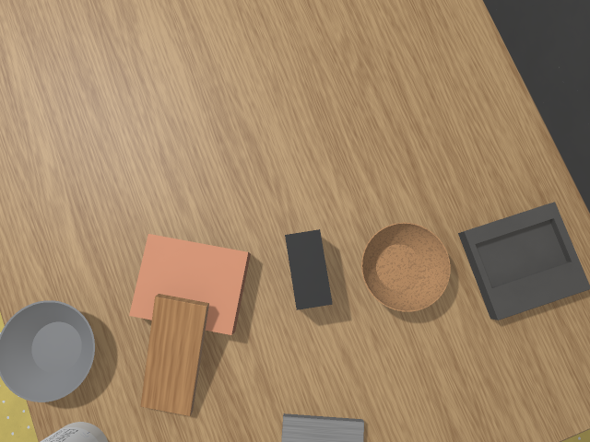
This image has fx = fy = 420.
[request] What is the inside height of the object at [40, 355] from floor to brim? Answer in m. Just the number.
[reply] 0.02
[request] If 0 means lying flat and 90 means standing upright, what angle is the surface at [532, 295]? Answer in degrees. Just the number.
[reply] 0
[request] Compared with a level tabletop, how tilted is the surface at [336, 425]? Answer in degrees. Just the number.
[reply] 1
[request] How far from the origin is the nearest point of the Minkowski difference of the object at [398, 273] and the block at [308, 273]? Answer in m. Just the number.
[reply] 0.03
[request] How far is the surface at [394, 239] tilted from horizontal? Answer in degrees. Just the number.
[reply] 48
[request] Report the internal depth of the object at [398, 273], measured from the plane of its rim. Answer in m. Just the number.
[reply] 0.03
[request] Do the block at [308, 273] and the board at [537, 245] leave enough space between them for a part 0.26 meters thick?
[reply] no
